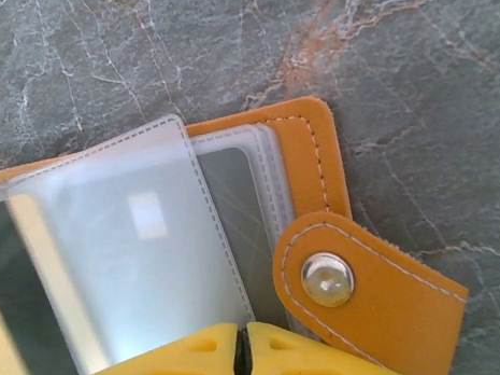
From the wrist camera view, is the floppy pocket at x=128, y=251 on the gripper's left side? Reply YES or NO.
YES
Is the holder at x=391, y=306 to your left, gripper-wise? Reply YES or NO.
NO
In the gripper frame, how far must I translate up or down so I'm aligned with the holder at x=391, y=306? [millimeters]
up 23 mm
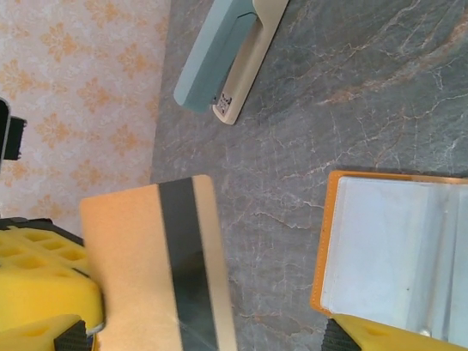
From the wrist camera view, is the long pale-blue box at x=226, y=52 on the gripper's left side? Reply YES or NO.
NO
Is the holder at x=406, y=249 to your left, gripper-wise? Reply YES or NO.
NO
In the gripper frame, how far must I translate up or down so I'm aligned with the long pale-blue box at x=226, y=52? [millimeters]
up 62 mm
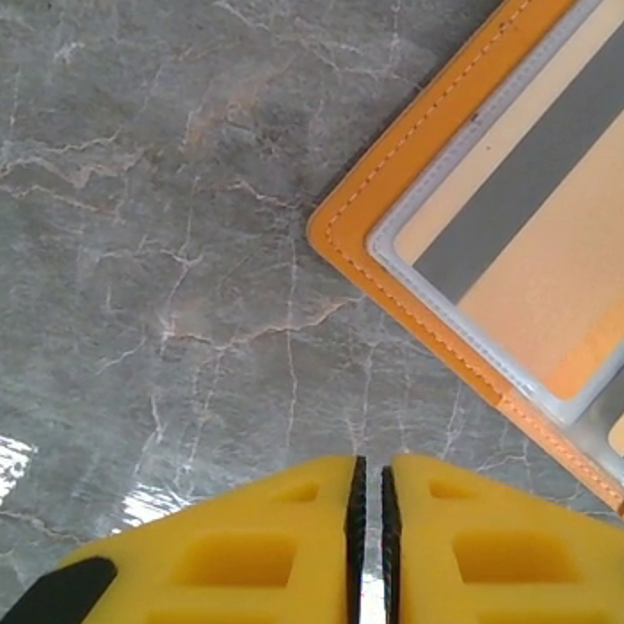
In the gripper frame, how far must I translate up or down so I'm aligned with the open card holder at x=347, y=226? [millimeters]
up 10 mm
